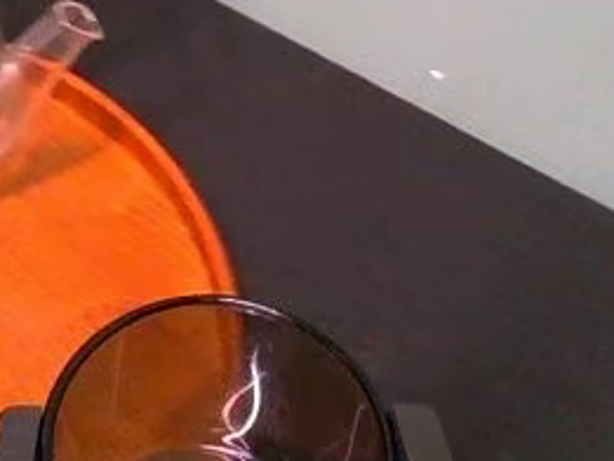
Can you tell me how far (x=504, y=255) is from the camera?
0.362 metres

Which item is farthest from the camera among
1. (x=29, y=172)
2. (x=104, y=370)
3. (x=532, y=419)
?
(x=29, y=172)

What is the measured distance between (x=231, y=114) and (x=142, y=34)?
0.072 m

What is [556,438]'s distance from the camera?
30.4cm

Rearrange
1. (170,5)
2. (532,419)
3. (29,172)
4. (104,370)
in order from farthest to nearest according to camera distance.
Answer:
(170,5) → (29,172) → (532,419) → (104,370)

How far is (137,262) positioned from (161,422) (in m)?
0.124

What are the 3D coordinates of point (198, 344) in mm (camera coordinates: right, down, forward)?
(-23, 24, 195)

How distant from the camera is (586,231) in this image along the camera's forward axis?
37.9 cm

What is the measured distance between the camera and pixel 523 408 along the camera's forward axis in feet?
1.021

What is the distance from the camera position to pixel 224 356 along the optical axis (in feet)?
0.649

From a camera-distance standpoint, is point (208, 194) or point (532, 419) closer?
point (532, 419)

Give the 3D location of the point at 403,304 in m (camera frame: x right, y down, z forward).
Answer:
(0.033, 0.025, 0.334)

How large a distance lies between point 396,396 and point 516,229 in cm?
10.2

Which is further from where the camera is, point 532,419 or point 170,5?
point 170,5

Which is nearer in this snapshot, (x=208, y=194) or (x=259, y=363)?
(x=259, y=363)

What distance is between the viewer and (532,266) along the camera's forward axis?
1.179 feet

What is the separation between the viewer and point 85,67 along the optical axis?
1.333 feet

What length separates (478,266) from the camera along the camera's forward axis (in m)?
0.354

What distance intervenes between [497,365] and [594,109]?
0.124 metres

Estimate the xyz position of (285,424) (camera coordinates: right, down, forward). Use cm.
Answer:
(-0.5, 4.1, 20.2)

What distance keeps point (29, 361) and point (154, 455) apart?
0.093 metres

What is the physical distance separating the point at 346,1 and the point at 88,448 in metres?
0.291

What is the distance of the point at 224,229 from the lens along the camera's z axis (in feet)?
1.134
